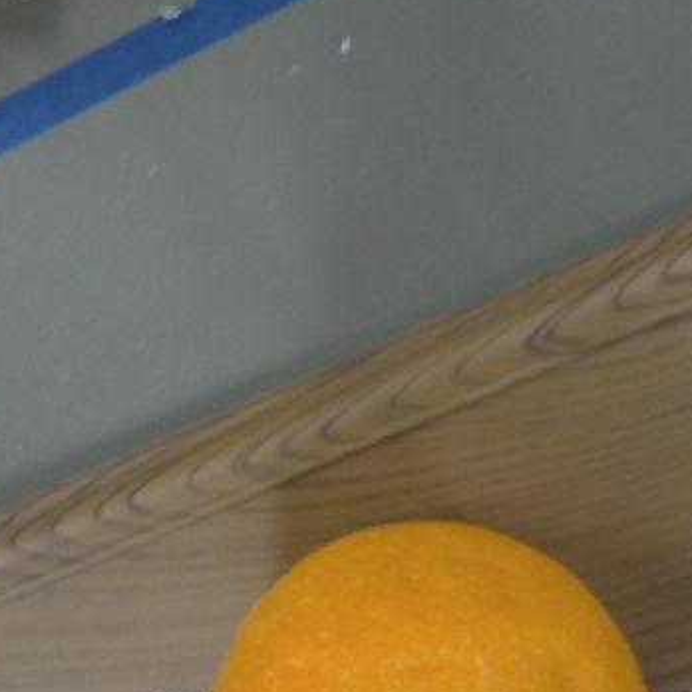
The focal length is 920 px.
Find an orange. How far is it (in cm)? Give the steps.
Position in the image: (416, 613)
Edge pixels: (251, 612), (605, 612)
Size in the image = 605 - 251 = 354 px
Real size ≈ 5.7 cm
Distance from the camera = focal length × real size / size in the image = 920 × 5.7 / 354 = 14.8 cm
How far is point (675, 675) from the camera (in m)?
0.170
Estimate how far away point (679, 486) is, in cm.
17.0
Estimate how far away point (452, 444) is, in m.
0.172
